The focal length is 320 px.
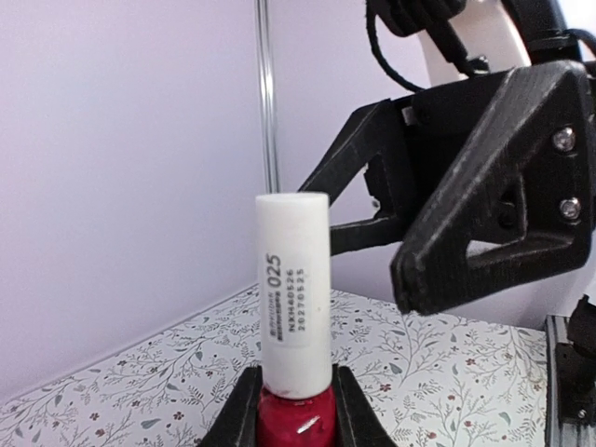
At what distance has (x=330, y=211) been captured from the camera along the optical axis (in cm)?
80.5

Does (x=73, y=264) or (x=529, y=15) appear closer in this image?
(x=529, y=15)

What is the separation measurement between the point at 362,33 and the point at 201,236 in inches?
23.92

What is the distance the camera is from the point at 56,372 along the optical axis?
0.44 meters

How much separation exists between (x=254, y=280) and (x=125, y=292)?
384 mm

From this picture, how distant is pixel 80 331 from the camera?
49.1cm

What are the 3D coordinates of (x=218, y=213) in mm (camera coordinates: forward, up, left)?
(757, 14, 186)

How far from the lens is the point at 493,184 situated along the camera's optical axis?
0.06m

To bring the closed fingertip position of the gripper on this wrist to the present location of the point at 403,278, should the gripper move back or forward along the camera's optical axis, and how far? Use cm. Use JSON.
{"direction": "back", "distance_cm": 3.5}

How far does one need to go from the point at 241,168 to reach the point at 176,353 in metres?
0.48

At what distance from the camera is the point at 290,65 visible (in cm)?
78.2

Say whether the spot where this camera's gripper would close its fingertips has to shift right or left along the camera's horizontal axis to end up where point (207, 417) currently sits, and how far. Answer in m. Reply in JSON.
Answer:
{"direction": "left", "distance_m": 0.127}

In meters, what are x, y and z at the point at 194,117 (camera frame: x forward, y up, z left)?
(0.674, 0.231, 0.229)

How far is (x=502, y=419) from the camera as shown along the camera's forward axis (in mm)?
313

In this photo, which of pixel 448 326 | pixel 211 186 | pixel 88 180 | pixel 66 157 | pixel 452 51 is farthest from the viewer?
pixel 211 186

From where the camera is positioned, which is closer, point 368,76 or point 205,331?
point 205,331

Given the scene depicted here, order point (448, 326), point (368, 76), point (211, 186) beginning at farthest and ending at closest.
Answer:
point (211, 186), point (368, 76), point (448, 326)

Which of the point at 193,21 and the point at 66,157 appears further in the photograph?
the point at 193,21

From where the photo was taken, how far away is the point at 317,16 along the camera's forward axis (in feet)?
2.29

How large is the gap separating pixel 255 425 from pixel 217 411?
426 mm

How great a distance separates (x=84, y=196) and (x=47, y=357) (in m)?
0.32

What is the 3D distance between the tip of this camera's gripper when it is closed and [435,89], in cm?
11.8

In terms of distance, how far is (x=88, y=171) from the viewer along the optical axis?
1.628 feet

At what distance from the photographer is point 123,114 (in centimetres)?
53.8

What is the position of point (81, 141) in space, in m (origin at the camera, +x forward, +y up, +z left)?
(0.477, 0.142, 0.388)

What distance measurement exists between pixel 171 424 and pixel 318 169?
444mm

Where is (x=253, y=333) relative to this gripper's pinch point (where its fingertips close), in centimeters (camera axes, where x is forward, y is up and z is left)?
(51.6, -17.9, 8.4)
